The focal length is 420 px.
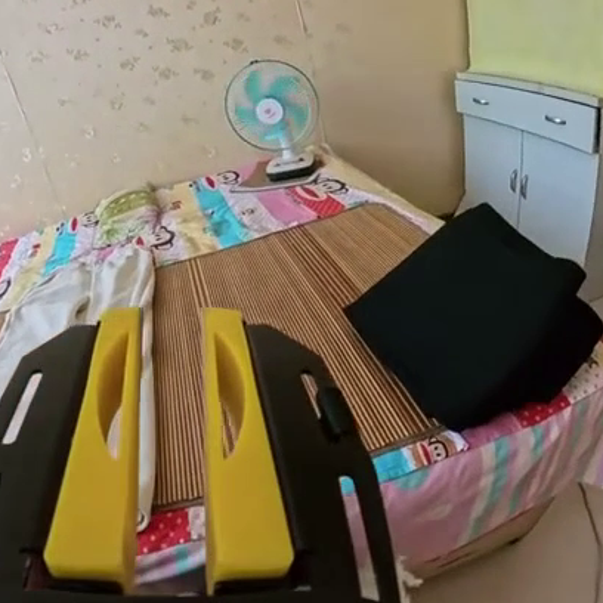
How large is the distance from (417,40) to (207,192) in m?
1.33

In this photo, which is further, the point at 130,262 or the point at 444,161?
the point at 444,161

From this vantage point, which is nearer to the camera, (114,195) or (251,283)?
(251,283)

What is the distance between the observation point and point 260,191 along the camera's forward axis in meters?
1.60

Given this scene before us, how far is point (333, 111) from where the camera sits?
192.5 centimetres

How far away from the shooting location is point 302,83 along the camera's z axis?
1.47 meters

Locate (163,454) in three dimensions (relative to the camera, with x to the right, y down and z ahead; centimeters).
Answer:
(-21.5, 25.0, 62.0)

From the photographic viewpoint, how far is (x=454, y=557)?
800mm

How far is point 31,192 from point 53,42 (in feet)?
2.37

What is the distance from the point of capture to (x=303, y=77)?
1.46m

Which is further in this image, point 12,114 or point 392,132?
point 392,132

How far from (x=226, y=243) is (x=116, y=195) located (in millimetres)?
761

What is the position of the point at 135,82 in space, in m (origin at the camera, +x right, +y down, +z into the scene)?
(-0.664, -0.977, 1.580)

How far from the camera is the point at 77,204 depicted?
1.75 m

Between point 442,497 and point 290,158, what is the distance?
1475 mm

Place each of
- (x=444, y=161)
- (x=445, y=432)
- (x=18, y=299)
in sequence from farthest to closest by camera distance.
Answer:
(x=444, y=161) > (x=18, y=299) > (x=445, y=432)

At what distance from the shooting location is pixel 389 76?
6.329 ft

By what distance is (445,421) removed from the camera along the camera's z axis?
23.80 inches

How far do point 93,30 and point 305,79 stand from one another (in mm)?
925

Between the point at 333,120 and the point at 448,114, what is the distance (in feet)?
2.23

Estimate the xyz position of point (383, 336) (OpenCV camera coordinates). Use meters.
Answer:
(0.147, 0.059, 0.748)

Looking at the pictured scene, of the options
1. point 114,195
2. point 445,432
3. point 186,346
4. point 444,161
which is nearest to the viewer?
point 445,432

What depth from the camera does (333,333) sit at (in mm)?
842
